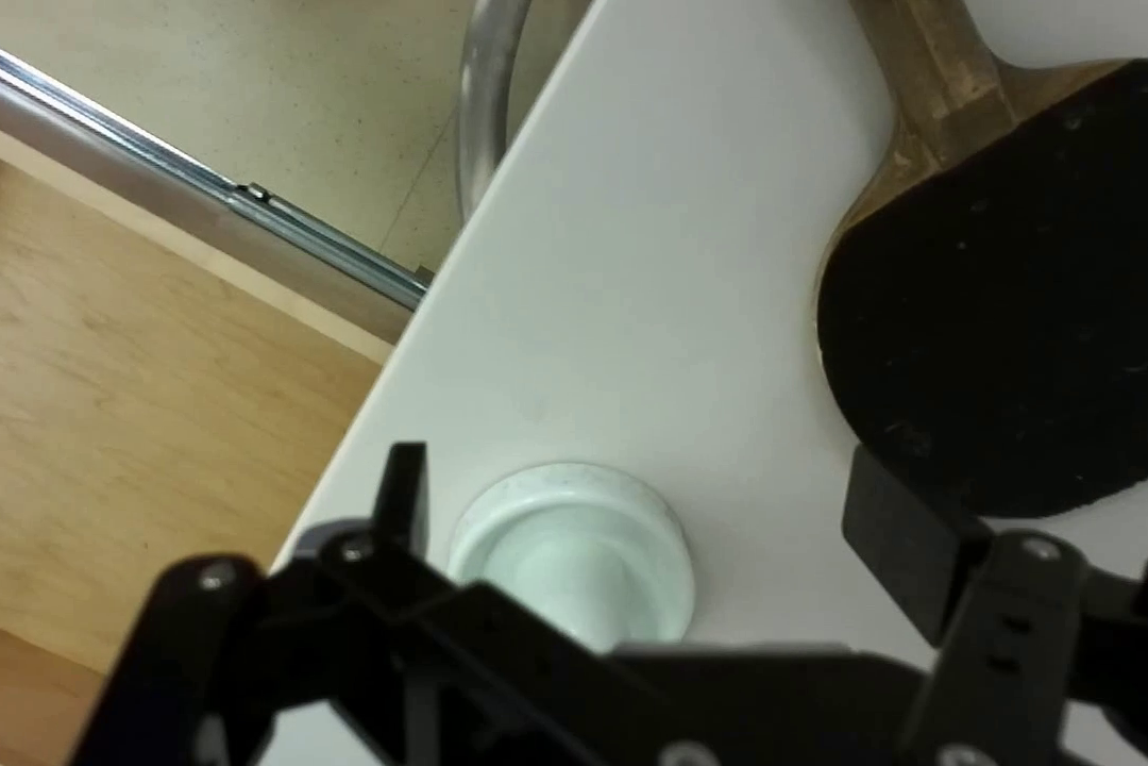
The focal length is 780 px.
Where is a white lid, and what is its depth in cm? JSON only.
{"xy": [579, 565], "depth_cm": 29.8}
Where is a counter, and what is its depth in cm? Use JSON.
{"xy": [675, 267], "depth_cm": 27.5}
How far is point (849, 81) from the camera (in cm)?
25.0
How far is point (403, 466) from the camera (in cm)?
14.2
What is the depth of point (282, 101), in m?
1.104
